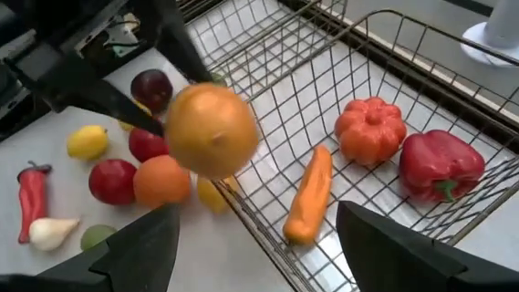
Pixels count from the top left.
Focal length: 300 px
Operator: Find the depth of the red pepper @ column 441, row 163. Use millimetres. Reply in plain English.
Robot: The z-distance from the camera to the red pepper @ column 441, row 163 is 298 mm.
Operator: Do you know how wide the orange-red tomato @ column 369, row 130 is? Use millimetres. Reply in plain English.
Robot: A gripper closing on the orange-red tomato @ column 369, row 130 needs an opening of about 75 mm.
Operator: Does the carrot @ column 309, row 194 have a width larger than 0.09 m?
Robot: no
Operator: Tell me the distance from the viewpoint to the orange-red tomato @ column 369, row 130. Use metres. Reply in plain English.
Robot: The z-distance from the camera to the orange-red tomato @ column 369, row 130 is 0.340 m.
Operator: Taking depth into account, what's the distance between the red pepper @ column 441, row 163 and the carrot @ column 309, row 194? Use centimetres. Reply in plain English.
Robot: In the real scene, the red pepper @ column 441, row 163 and the carrot @ column 309, row 194 are separated by 13.5 cm, point to point.
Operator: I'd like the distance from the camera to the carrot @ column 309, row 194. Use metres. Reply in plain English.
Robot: The distance between the lens and the carrot @ column 309, row 194 is 0.339 m.
